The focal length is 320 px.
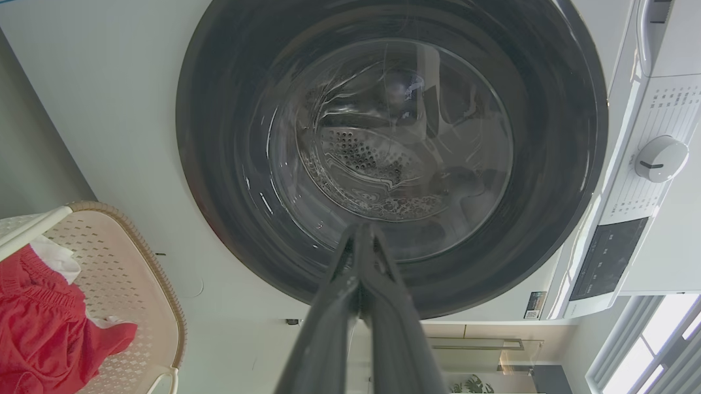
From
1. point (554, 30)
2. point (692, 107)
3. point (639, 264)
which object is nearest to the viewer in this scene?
point (554, 30)

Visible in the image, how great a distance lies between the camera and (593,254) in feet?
1.549

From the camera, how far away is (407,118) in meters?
0.397

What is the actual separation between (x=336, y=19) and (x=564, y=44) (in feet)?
0.691

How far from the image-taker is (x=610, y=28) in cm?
29.3

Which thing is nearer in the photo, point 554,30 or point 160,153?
point 554,30

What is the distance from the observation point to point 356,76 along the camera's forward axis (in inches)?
14.81

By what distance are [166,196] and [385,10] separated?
362 millimetres

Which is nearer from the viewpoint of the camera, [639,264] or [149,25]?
[149,25]

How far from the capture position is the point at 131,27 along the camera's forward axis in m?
0.352

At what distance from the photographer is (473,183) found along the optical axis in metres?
0.402

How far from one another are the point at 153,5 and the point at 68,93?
6.62 inches

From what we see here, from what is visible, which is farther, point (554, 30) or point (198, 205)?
point (198, 205)

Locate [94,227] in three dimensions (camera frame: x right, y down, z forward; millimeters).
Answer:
(-294, 35, 363)

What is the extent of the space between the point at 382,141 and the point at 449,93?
0.333ft

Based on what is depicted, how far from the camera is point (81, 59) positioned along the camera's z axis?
1.226ft

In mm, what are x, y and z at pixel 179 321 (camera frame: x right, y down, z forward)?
(-249, 182, 452)

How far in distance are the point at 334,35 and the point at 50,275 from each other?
1.449 feet

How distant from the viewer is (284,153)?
0.420 meters

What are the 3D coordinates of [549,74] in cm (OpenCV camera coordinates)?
(18.9, -11.6, 30.2)

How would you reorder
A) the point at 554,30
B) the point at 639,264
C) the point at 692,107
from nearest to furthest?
the point at 554,30, the point at 692,107, the point at 639,264

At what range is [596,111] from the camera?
30.0 cm

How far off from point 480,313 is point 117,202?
0.564 metres
